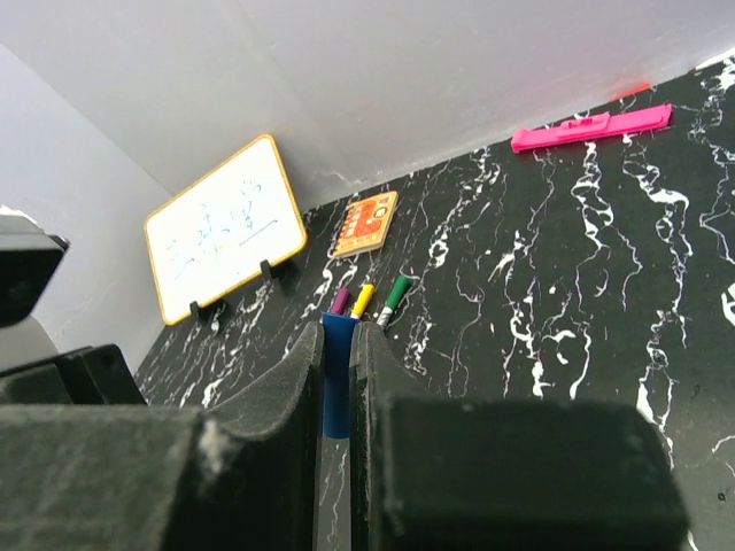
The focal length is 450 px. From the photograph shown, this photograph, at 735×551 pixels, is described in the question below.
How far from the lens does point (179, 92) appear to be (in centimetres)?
70.3

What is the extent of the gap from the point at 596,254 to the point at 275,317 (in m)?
0.403

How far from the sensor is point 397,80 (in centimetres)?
58.1

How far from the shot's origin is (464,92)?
0.564 meters

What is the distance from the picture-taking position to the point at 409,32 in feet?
1.743

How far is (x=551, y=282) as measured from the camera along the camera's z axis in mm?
385

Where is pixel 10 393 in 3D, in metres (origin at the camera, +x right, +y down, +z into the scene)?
(-0.121, 0.038, 0.152)

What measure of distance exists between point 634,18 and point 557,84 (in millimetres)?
92

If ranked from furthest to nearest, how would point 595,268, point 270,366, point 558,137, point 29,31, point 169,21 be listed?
point 29,31, point 169,21, point 270,366, point 558,137, point 595,268

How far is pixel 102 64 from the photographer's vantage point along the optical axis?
2.309ft

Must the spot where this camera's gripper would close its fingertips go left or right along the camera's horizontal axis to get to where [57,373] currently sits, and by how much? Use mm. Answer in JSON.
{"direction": "left", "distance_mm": 110}

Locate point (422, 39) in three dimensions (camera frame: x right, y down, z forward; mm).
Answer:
(64, -286, 534)

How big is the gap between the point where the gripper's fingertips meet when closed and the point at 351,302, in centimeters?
38.4

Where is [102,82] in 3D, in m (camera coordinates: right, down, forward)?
(-0.434, -0.323, 0.729)

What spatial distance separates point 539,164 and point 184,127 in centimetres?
57.9

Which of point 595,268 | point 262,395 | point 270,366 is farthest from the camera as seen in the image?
point 270,366

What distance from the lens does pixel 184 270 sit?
2.426ft

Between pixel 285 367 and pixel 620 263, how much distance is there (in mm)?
341

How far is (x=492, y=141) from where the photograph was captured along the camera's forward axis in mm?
585

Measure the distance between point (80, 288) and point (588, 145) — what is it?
779 millimetres

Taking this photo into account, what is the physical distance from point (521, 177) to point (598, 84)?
0.459 feet

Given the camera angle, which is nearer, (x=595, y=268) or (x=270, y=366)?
(x=595, y=268)

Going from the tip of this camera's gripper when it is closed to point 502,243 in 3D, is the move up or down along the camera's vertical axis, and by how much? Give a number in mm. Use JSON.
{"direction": "up", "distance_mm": 52}

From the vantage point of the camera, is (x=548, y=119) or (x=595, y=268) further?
(x=548, y=119)

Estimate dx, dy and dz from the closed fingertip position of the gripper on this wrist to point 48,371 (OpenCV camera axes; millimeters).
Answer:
(-111, 17, 18)

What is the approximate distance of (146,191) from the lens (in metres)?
0.863
